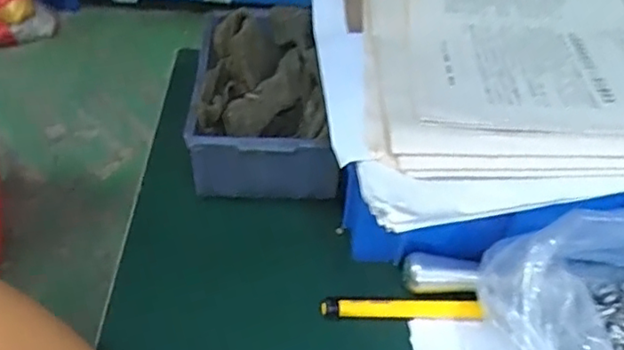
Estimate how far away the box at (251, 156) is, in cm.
39.6
